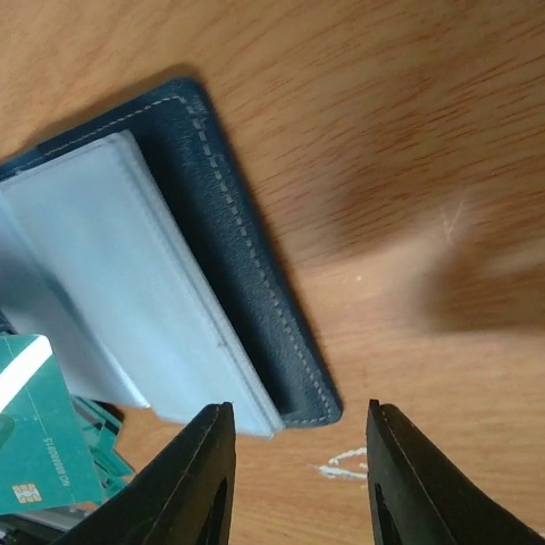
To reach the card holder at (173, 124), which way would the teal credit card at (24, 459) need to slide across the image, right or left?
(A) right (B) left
A
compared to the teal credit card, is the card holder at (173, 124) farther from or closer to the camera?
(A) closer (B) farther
A
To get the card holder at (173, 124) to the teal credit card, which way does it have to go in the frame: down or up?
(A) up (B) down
B
